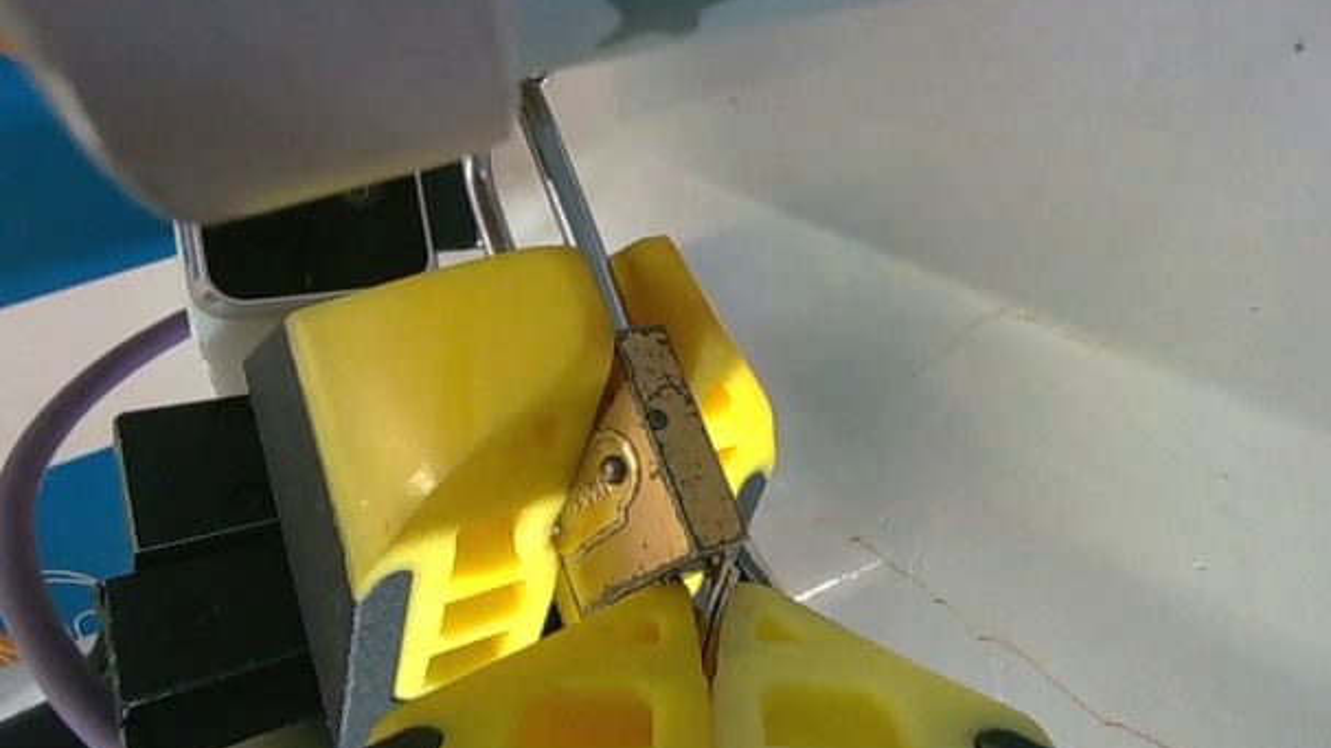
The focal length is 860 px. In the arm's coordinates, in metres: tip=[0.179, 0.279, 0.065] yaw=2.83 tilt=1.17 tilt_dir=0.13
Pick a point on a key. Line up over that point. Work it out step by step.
Key: at (724, 580)
Spot straight below the gripper: (1108, 450)
Gap right in the picture ~ -0.001 m
Gap up in the picture ~ 0.009 m (measured parallel to the ground, though from here the point appears below the landing spot)
Picture right, in the arm's axes = (cos(yaw), sin(yaw)) = (cos(2.83), sin(2.83)) = (-0.952, 0.307)
Picture up, in the arm's axes = (-sin(yaw), cos(yaw)) = (-0.307, -0.952)
Move = gap right * picture right + gap up * picture up = -0.001 * (-0.952, 0.307) + 0.009 * (-0.307, -0.952) = (-0.002, -0.009) m
Goal = tip + move = (0.179, 0.279) + (-0.002, -0.009) = (0.177, 0.270) m
Distance to move = sqrt((-0.002)**2 + (-0.009)**2) = 0.009 m
Lined up to begin with (within 0.02 m)? 0.009 < 0.02, so yes
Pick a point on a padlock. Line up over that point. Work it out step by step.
Padlock: at (658, 468)
Spot straight below the gripper: (1108, 450)
Gap right in the picture ~ -0.011 m
Gap up in the picture ~ 0.018 m (measured parallel to the ground, though from here the point appears below the landing spot)
Picture right, in the arm's axes = (cos(yaw), sin(yaw)) = (cos(2.83), sin(2.83)) = (-0.952, 0.307)
Picture up, in the arm's axes = (-sin(yaw), cos(yaw)) = (-0.307, -0.952)
Move = gap right * picture right + gap up * picture up = -0.011 * (-0.952, 0.307) + 0.018 * (-0.307, -0.952) = (0.005, -0.021) m
Goal = tip + move = (0.179, 0.279) + (0.005, -0.021) = (0.184, 0.258) m
Distance to move = sqrt(0.005**2 + (-0.021)**2) = 0.022 m
Lined up to begin with (within 0.02 m)? 0.022 >= 0.02, so no
